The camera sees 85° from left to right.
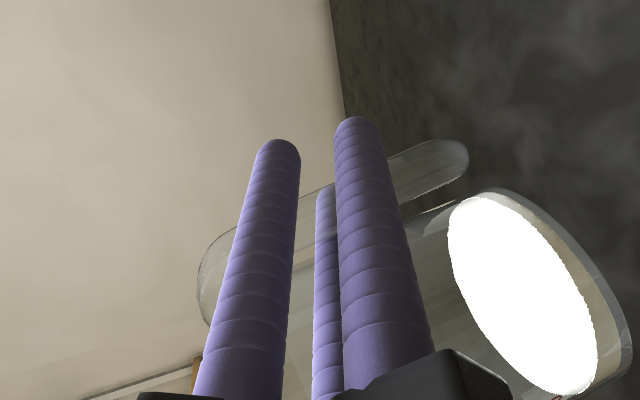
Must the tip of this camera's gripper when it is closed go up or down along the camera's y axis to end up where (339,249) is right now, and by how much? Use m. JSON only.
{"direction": "down", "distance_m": 0.029}

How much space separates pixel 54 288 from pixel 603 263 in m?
0.88

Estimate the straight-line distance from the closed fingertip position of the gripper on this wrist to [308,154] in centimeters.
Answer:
59.9

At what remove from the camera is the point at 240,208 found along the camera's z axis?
74.2 cm

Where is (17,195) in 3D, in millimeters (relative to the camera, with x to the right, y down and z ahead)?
(-542, -8, 628)

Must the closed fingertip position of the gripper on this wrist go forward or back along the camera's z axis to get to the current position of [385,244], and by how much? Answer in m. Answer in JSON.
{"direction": "back", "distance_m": 0.064}

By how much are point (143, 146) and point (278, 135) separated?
0.25 meters

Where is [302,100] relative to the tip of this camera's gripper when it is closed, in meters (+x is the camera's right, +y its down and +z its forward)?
(-0.036, -0.178, 0.546)

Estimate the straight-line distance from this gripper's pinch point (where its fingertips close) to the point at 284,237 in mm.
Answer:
55

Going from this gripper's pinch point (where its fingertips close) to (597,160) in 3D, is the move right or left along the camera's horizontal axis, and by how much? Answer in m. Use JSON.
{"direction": "right", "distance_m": 0.169}

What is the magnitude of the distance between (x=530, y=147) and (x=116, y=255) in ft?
2.45

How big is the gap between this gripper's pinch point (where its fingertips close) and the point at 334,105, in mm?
593

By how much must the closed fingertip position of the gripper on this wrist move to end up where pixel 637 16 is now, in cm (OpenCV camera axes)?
(15.7, -7.5, 3.5)

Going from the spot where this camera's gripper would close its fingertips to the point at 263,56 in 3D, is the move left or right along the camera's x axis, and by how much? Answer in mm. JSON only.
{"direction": "left", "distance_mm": 105}

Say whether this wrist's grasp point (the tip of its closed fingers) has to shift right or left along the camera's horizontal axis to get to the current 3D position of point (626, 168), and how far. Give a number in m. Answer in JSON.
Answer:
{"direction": "right", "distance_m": 0.173}

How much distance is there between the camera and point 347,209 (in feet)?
0.29

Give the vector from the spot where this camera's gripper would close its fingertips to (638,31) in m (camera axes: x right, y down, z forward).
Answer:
(0.158, -0.068, 0.036)

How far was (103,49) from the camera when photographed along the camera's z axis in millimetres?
575

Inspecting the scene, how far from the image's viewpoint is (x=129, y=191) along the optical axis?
2.208 ft

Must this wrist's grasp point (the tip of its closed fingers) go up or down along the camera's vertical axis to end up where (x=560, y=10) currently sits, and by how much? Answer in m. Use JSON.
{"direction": "up", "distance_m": 0.098}
